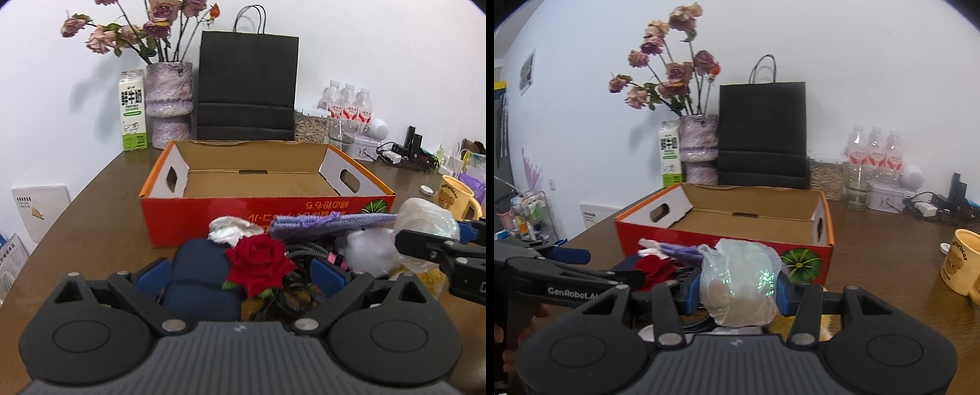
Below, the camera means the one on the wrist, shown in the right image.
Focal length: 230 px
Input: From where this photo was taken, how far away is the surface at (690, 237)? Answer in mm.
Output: Around 296 mm.
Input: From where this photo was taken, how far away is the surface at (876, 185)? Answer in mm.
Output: Around 540 mm.
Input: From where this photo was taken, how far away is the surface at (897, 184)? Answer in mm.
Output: Around 561 mm.
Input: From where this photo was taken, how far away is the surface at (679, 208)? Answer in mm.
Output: Around 501 mm.
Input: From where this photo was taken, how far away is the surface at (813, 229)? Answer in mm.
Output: Around 434 mm.
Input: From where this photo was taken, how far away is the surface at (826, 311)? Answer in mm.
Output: Around 88 mm.
